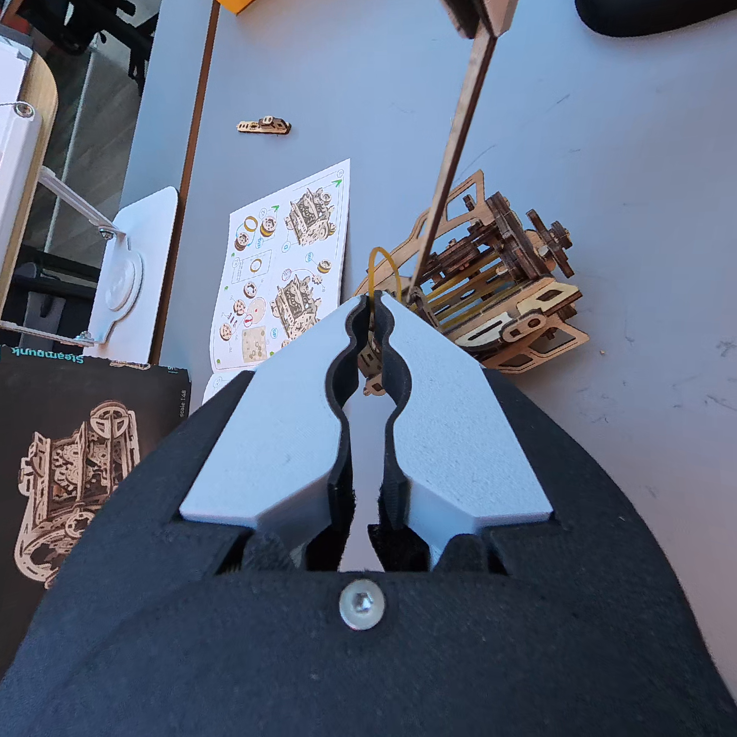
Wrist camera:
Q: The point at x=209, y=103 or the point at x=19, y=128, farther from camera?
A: The point at x=209, y=103
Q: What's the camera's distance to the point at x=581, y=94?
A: Approx. 187 mm
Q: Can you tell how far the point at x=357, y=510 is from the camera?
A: Approx. 238 mm
